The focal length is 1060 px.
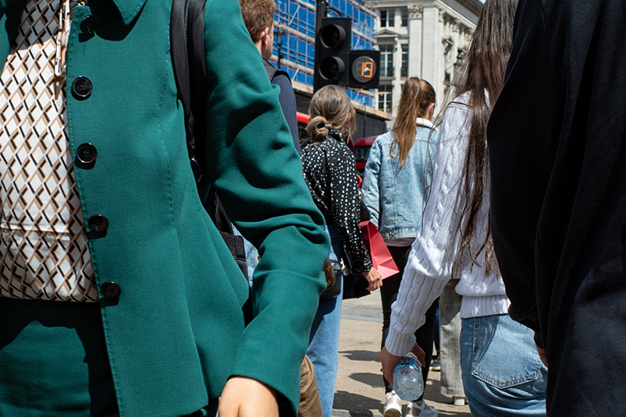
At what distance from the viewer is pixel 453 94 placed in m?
3.49

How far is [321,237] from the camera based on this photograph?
1620 mm

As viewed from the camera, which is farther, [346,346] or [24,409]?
[346,346]

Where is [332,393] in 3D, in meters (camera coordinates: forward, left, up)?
(5.17, -0.09, -0.90)

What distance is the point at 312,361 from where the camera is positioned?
4.99 metres

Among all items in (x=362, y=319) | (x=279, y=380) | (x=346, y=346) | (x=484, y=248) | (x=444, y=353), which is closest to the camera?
(x=279, y=380)

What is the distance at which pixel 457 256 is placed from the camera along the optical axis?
123 inches

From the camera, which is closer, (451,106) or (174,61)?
(174,61)

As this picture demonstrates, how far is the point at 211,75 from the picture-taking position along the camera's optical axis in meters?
1.64

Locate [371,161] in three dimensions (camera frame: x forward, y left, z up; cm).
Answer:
(677, -37, 30)

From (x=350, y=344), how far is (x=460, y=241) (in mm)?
6487

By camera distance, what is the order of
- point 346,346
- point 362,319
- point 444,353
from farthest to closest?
1. point 362,319
2. point 346,346
3. point 444,353

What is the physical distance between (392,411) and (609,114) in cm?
453

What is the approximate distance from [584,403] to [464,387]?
1.47 metres

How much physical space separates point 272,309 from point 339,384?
6217mm

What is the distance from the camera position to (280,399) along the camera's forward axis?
4.77ft

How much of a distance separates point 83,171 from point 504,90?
2.25 feet

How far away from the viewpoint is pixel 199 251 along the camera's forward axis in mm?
1600

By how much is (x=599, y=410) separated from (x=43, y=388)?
80cm

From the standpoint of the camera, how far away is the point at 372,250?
6200 millimetres

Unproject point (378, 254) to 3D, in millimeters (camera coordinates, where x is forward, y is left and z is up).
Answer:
(6150, -374, -268)

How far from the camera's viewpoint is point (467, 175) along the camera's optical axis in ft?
10.2

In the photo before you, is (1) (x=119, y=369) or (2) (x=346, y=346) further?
(2) (x=346, y=346)
